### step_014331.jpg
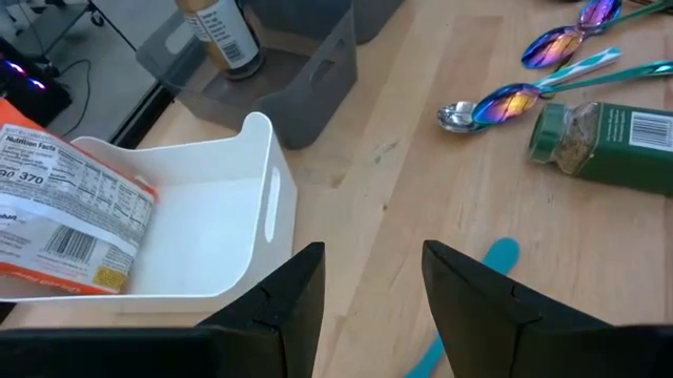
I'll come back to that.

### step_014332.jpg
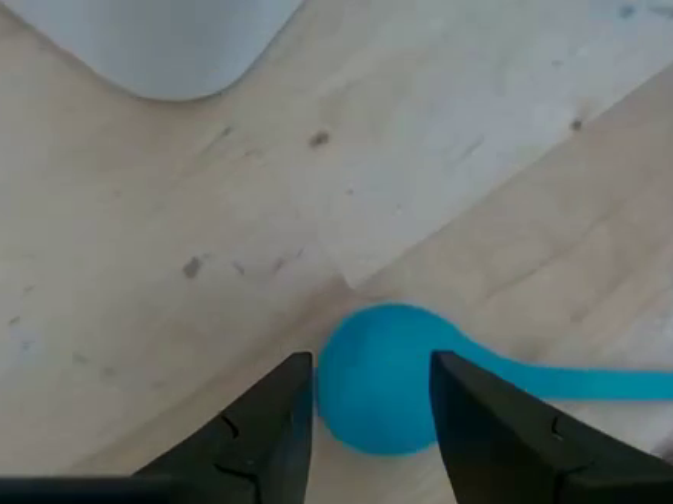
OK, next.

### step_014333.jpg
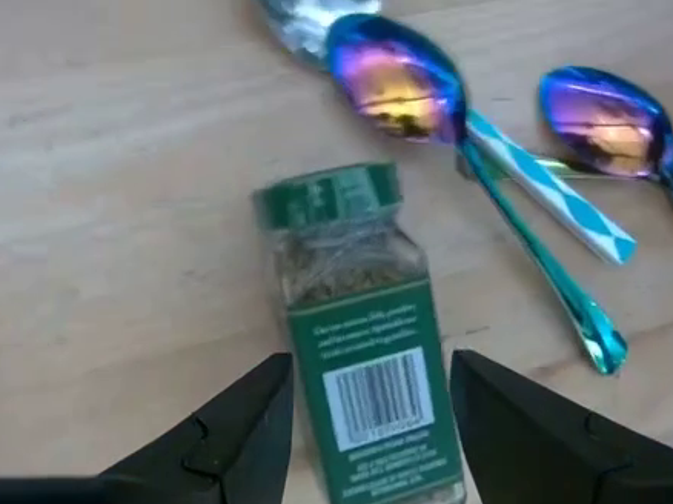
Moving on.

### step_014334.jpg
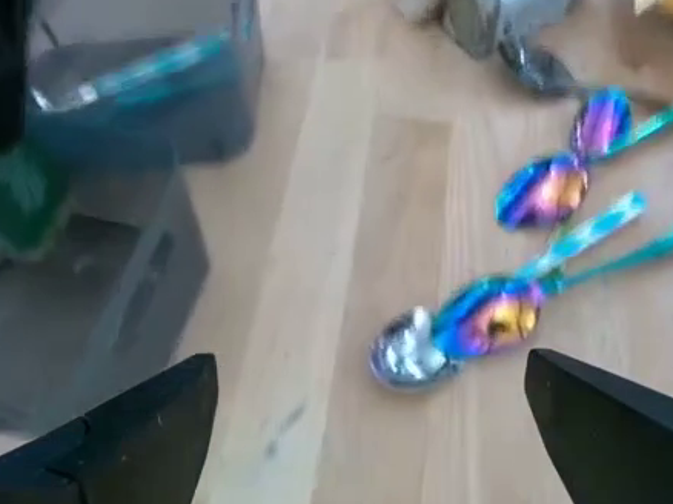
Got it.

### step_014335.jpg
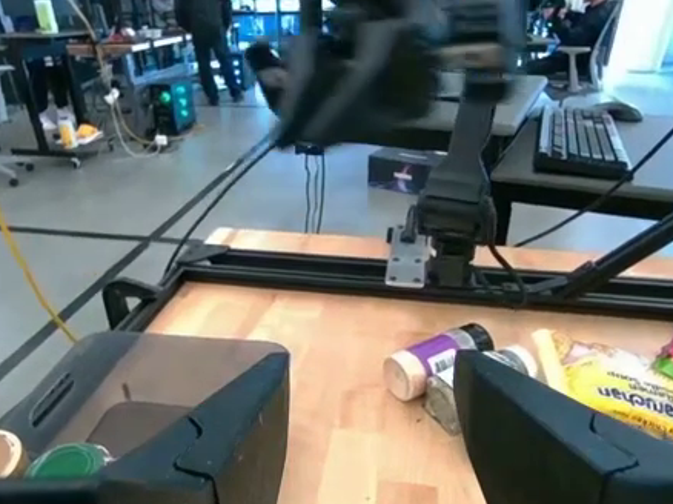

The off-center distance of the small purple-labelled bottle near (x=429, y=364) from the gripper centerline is 9.0 centimetres to the right.
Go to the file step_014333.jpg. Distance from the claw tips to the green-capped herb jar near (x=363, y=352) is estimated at 2.7 centimetres.
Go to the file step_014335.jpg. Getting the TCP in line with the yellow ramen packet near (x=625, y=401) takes 24.2 centimetres to the right and 18.0 centimetres down.
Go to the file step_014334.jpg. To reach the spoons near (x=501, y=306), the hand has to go right.
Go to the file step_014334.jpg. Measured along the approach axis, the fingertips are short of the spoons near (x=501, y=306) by 11.9 centimetres.
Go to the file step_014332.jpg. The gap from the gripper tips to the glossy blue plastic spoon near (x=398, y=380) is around 1.1 centimetres.
